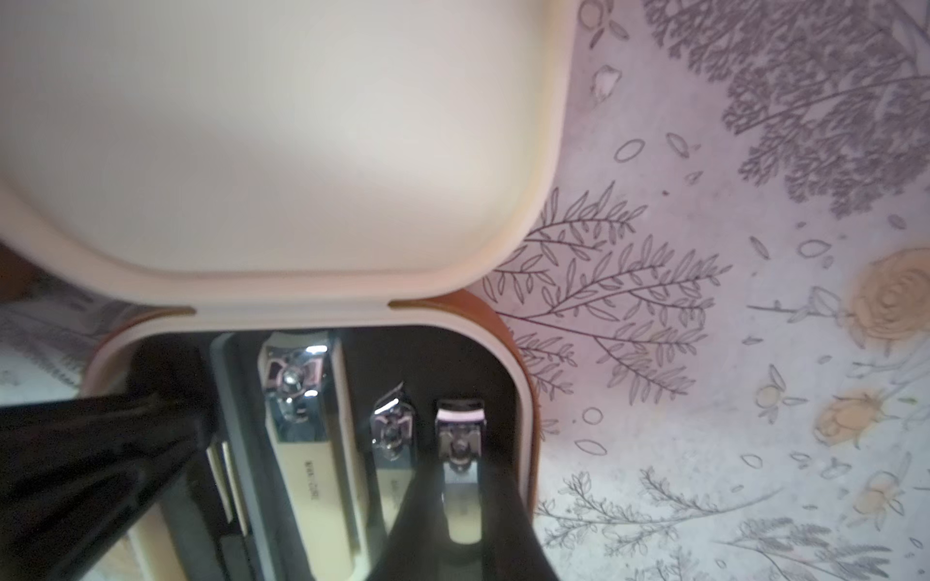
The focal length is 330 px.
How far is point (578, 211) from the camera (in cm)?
8.5
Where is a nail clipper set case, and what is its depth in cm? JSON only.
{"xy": [276, 138], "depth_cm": 6.5}
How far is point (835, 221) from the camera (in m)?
0.088
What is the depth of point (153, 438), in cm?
7.6
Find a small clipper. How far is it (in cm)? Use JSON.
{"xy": [392, 422], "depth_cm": 9.0}
